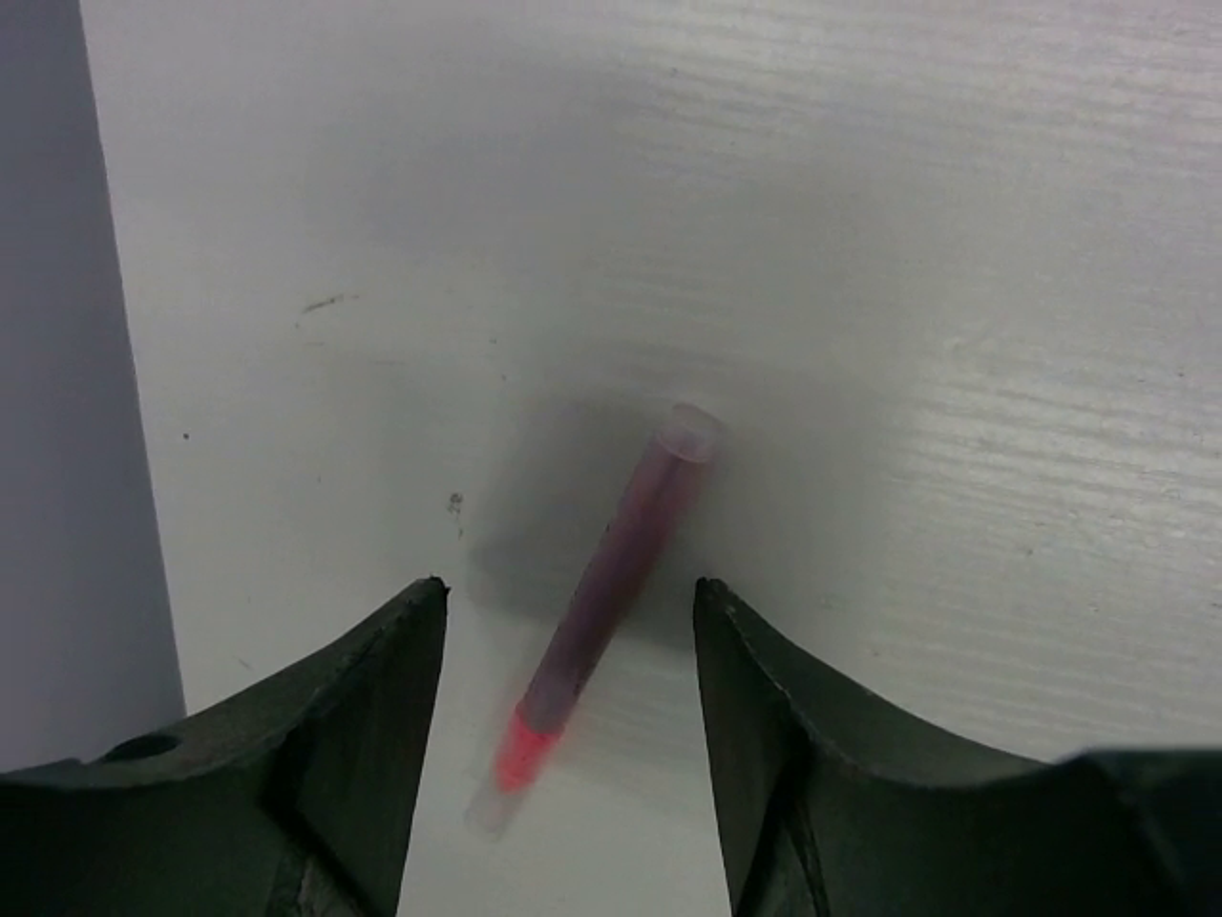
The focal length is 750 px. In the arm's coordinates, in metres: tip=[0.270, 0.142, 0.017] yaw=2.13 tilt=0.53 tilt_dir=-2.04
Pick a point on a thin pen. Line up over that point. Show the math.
Thin pen: pixel (608, 593)
Where the gripper would land: (588, 576)
Gap right in the image ≈ 0.004 m
Gap up in the image ≈ -0.003 m
Image right, in the arm's axes = (cos(yaw), sin(yaw)) = (cos(2.13), sin(2.13)) = (-0.531, 0.848)
Image up, in the arm's axes = (-sin(yaw), cos(yaw)) = (-0.848, -0.531)
Move = gap right × image right + gap up × image up = 0.004 × (-0.531, 0.848) + (-0.003) × (-0.848, -0.531) = (0.000, 0.005) m
Target = tip + move = (0.270, 0.142) + (0.000, 0.005) = (0.270, 0.147) m
Length of the move = √(0.000² + 0.005²) = 0.005 m
Already lined up (within 0.02 m)? 0.005 < 0.02, so yes
